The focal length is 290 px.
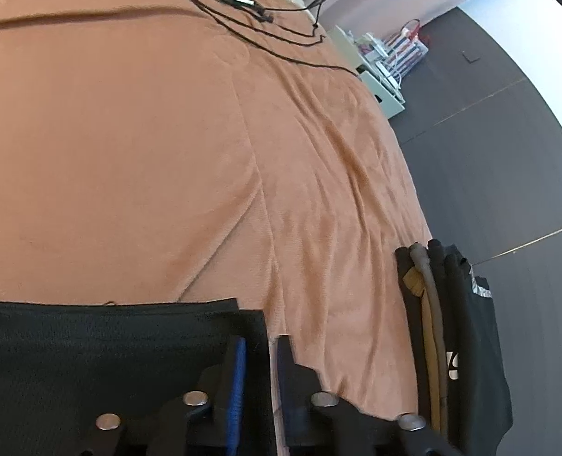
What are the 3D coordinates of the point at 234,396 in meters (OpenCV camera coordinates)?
(-0.013, 0.049, 0.071)

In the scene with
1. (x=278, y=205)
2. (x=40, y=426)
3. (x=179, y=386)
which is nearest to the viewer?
(x=40, y=426)

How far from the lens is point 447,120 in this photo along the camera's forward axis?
1.129m

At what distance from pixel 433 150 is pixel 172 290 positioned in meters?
1.386

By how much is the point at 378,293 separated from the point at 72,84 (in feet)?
1.053

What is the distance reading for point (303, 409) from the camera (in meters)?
0.069

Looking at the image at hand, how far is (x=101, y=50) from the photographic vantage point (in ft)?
0.535

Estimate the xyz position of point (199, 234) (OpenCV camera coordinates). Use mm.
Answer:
(-49, 3, 166)

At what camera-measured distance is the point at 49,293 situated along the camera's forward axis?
0.306 ft

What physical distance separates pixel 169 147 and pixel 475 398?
15.13 inches

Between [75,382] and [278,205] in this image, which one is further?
[278,205]

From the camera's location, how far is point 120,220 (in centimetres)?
13.5

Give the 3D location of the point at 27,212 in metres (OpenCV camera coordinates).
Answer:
(-0.124, -0.014, 0.099)

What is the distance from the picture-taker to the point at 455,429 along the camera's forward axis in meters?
0.210

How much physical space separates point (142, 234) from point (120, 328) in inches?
2.31

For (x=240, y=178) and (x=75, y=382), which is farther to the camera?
(x=240, y=178)

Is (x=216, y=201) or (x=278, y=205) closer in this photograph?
(x=216, y=201)

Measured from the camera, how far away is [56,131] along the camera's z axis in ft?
0.405

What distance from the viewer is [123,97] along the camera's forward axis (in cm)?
16.4

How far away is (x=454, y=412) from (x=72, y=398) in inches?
13.49

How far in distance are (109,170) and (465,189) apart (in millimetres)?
1329

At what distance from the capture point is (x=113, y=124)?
0.152m

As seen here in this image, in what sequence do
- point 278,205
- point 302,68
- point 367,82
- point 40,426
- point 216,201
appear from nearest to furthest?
1. point 40,426
2. point 216,201
3. point 278,205
4. point 302,68
5. point 367,82
